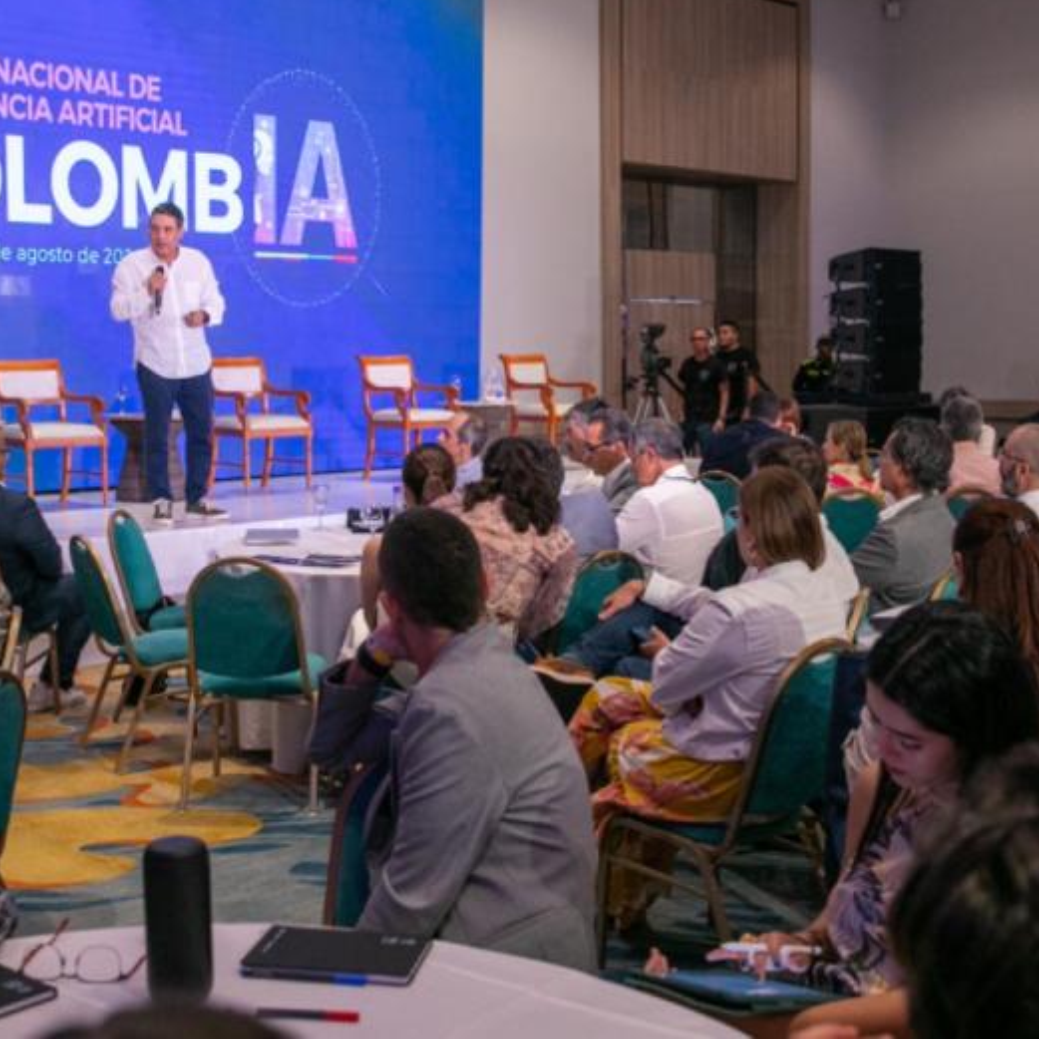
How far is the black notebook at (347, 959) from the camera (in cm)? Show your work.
Opposite edges: (247, 952), (423, 962)
Physical size ≈ 21.8 cm
Size in the image = √((423 − 247)² + (962 − 952)²) = 176 px
Focal length ≈ 1530 px
Distance from the camera = focal length × physical size / size in the image = 1530 × 21.8 / 176 = 189.5 cm
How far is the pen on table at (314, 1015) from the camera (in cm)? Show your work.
Opposite edges: (254, 1011), (361, 1017)
Physical size ≈ 12.3 cm
Size in the image = √((361 − 254)² + (1017 − 1011)²) = 107 px
Distance from the camera = focal length × physical size / size in the image = 1530 × 12.3 / 107 = 175.9 cm
